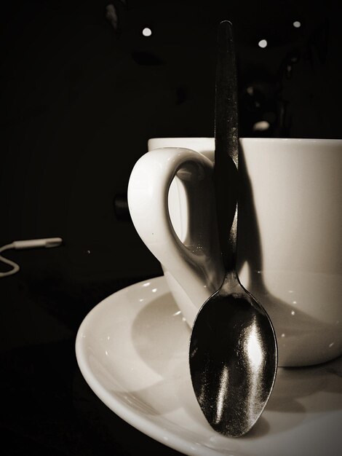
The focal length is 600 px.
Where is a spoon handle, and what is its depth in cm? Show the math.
Position in the image: (227, 145)
Endpoints: (225, 20), (227, 272)
Apparent size = √((227 − 225)² + (272 − 20)²) = 252 px
True size ≈ 8.4 cm
Depth = focal length × true size ÷ apparent size = 600 × 8.4 ÷ 252 = 20.0 cm
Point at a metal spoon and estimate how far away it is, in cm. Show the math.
Position in the image: (230, 309)
Endpoints: (224, 21), (236, 435)
Apparent size = √((236 − 224)² + (435 − 21)²) = 414 px
True size ≈ 13.4 cm
Depth = focal length × true size ÷ apparent size = 600 × 13.4 ÷ 414 = 19.4 cm
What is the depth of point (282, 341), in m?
0.212
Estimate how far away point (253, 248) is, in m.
0.203
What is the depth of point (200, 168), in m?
0.201
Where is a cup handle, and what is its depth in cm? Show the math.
Position in the image: (199, 216)
Endpoints: (158, 149), (203, 301)
Apparent size = √((203 − 158)² + (301 − 149)²) = 159 px
True size ≈ 5.2 cm
Depth = focal length × true size ÷ apparent size = 600 × 5.2 ÷ 159 = 19.6 cm
